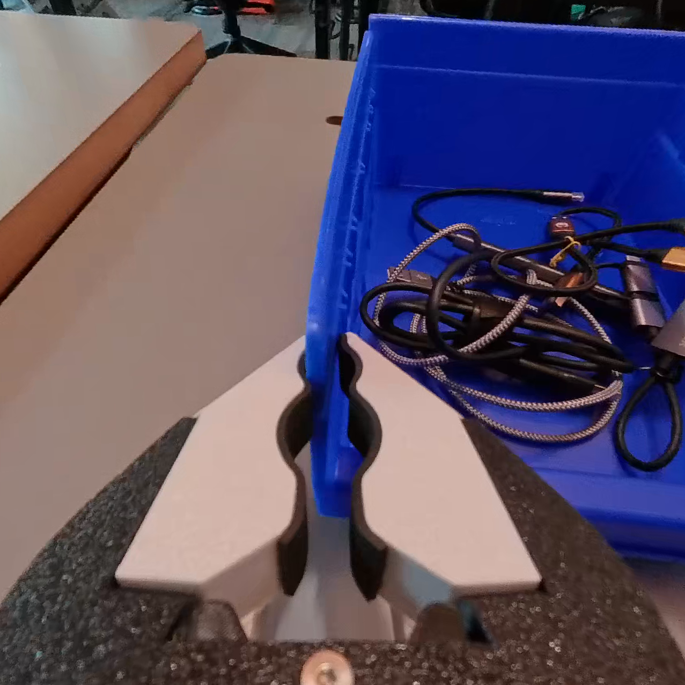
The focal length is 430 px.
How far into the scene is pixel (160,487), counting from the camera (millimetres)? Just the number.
76
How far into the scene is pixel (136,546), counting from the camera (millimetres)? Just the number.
65
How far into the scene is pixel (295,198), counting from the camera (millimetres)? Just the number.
342
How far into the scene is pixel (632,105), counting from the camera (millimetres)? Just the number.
305
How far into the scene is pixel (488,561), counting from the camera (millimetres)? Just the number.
65
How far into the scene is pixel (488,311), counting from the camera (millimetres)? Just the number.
216
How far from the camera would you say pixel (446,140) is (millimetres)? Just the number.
333
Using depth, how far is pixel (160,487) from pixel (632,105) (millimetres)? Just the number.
366
